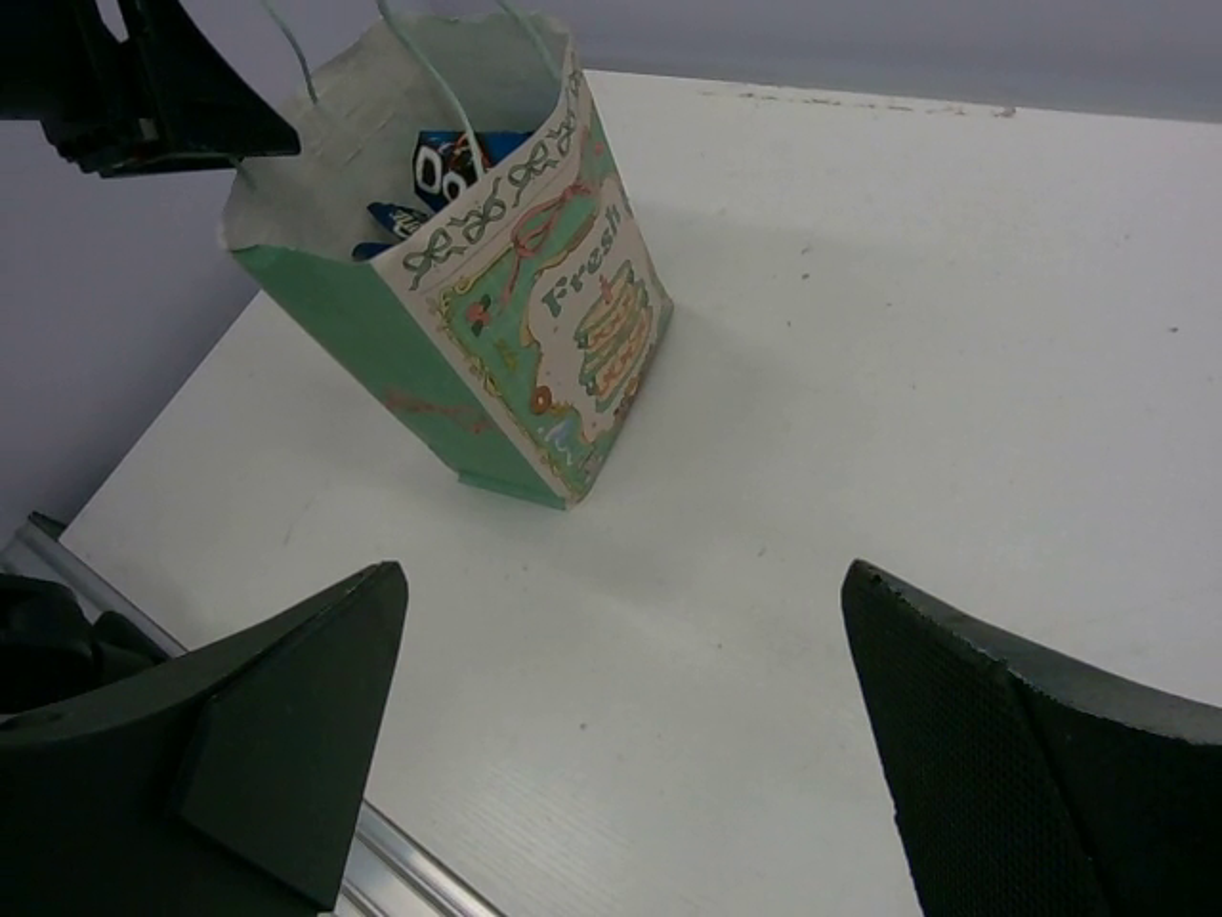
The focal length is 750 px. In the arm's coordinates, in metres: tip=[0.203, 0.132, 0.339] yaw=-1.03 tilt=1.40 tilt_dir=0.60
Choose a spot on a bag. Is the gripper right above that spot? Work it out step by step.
Bag: pixel (516, 308)
Spot straight below the gripper: (814, 776)
Error right in the image ≈ -0.117 m
Error up in the image ≈ 0.227 m
Image right, in the arm's axes = (cos(yaw), sin(yaw)) = (cos(-1.03), sin(-1.03)) = (0.515, -0.857)
Image up, in the arm's axes = (-sin(yaw), cos(yaw)) = (0.857, 0.515)
Move = error right * image right + error up * image up = -0.117 * (0.515, -0.857) + 0.227 * (0.857, 0.515) = (0.134, 0.217) m
Target = tip + move = (0.203, 0.132) + (0.134, 0.217) = (0.337, 0.349) m
Distance to move = sqrt(0.134^2 + 0.217^2) = 0.255 m
Lined up (within 0.02 m)? 0.255 >= 0.02, so no
